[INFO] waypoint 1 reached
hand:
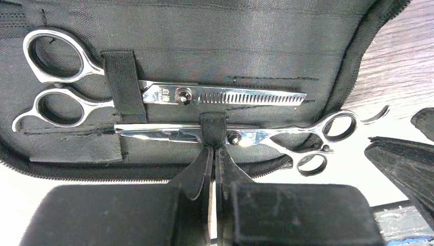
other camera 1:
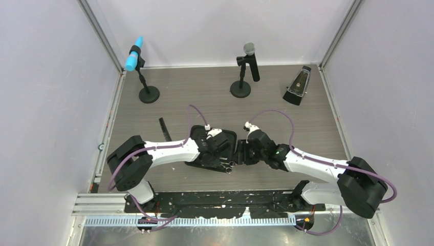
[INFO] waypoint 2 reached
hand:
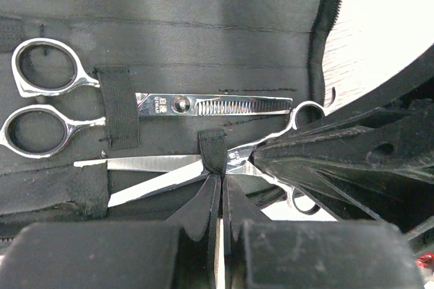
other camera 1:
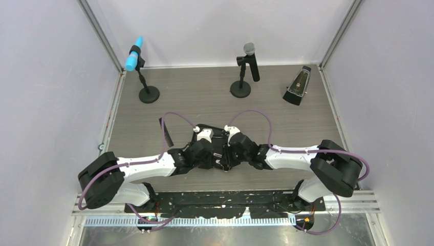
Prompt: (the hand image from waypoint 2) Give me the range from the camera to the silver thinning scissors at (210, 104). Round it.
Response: About 0.16 meters.

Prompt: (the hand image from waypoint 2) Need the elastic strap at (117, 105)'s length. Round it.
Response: About 0.04 meters.

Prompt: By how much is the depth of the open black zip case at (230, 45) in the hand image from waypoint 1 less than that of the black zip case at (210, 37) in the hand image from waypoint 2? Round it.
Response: 0.04 meters.

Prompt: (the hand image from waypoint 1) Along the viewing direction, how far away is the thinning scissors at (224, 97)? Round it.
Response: About 0.13 meters.

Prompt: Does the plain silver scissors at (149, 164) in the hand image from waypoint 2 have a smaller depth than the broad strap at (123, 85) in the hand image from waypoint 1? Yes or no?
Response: No.

